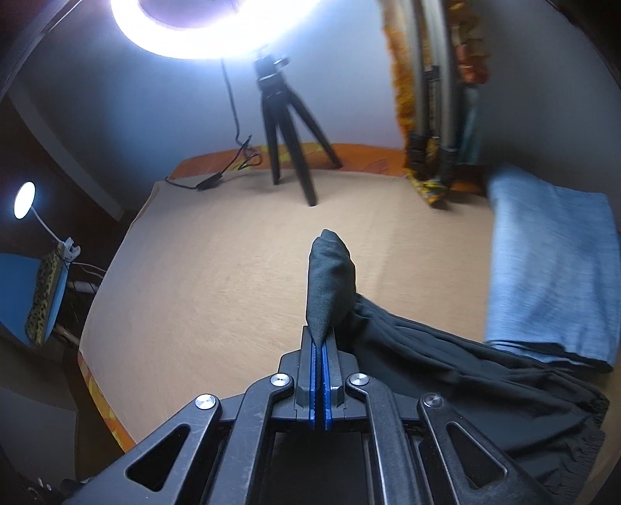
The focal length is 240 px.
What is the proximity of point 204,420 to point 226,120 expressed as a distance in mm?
512

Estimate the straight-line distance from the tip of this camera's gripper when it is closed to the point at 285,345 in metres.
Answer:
0.119

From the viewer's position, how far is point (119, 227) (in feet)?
4.315

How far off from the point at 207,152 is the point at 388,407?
64.4 centimetres

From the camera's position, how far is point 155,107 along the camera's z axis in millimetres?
399

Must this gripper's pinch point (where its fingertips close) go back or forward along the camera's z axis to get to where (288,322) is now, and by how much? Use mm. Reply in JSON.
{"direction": "forward", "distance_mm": 118}

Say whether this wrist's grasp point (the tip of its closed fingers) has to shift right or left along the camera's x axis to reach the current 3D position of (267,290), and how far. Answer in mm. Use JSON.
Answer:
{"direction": "left", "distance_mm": 53}

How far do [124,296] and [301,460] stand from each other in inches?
16.74

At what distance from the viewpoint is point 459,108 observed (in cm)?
18.5

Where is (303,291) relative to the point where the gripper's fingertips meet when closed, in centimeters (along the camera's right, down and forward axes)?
(-1.1, -1.1, 13.1)

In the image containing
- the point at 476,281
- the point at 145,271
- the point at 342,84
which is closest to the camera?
the point at 476,281

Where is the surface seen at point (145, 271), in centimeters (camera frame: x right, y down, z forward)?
(-31.2, 0.5, 36.6)

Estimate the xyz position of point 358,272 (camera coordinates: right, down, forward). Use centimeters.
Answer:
(5.0, 0.4, 25.4)

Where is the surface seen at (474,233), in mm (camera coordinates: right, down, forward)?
(195, -42, 236)

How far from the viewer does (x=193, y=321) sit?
0.281 metres

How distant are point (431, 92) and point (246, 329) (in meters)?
0.339

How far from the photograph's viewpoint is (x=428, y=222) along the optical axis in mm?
260

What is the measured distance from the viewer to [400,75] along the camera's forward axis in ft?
0.654

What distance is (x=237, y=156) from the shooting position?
44.5cm

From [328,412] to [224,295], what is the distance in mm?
250

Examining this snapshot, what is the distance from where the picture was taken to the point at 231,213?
357 mm

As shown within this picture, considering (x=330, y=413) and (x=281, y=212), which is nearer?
(x=330, y=413)

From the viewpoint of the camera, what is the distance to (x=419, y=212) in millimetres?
268

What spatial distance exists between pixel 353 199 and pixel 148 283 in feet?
1.204

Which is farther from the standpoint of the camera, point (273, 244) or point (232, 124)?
point (232, 124)

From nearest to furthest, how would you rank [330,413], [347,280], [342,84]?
[330,413] → [347,280] → [342,84]

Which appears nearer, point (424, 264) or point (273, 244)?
point (424, 264)
